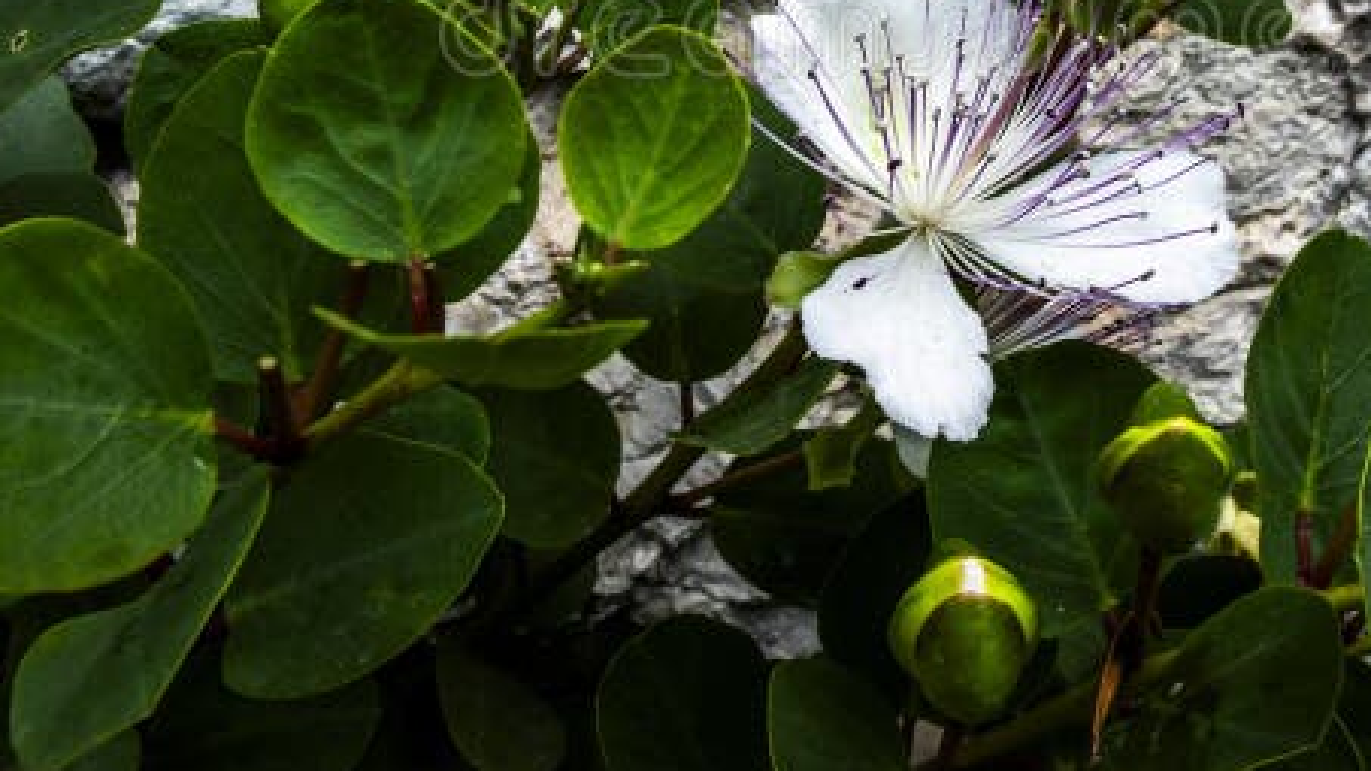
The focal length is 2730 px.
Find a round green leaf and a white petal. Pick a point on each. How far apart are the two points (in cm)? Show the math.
Round green leaf: pixel (28, 406), depth ≈ 29.2 cm
White petal: pixel (1115, 228), depth ≈ 37.5 cm
Difference across the image ≈ 12.3 cm
Depth difference = 37.5 - 29.2 = 8.3 cm
Distance = √(difference across the image² + depth difference²) = √(12.3² + 8.3²) = 14.8 cm
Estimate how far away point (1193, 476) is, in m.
0.323
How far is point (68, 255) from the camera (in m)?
0.296
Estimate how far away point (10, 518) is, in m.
0.287
